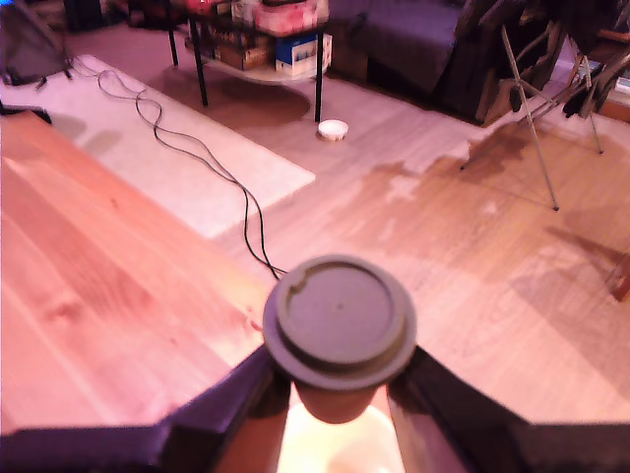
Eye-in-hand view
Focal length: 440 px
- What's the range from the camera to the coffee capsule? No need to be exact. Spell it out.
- Ten centimetres.
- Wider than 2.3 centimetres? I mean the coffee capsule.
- Yep.
